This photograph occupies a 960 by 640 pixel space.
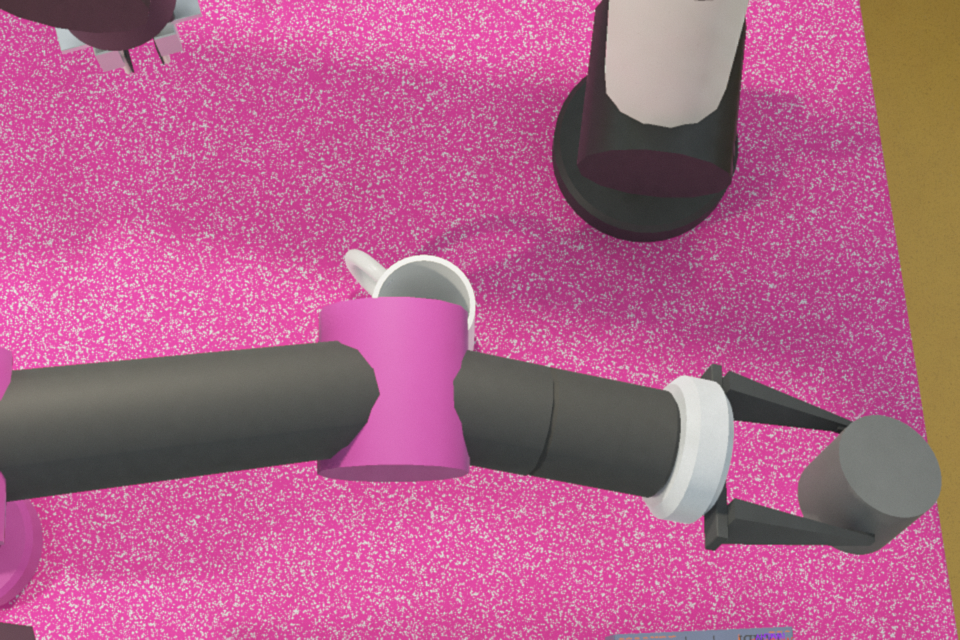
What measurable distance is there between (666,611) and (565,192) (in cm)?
29.5

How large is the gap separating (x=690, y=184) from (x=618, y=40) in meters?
0.165

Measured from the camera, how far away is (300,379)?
751mm

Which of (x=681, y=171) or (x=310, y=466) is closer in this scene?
(x=681, y=171)

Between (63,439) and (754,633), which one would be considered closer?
(63,439)

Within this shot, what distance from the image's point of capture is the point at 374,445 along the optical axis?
2.510 feet

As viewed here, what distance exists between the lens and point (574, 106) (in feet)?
3.904

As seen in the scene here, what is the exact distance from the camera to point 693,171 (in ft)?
3.493

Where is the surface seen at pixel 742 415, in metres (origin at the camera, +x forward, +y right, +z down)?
(0.868, 0.133, 0.048)

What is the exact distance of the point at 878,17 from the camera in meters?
2.028

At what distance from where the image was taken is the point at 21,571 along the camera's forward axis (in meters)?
1.124

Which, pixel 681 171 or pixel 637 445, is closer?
pixel 637 445

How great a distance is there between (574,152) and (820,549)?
318mm

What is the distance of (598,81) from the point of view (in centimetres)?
106.8

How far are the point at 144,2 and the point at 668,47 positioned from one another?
0.278m

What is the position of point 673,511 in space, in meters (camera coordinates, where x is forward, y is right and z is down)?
(0.817, 0.092, 0.091)

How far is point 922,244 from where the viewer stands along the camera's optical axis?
197.2 cm
